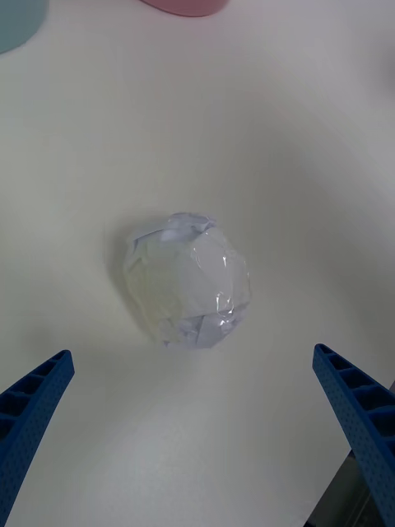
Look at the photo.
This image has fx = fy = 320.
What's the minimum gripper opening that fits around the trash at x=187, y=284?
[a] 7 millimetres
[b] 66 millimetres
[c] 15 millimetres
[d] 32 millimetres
b
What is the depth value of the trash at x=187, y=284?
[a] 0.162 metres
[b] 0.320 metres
a
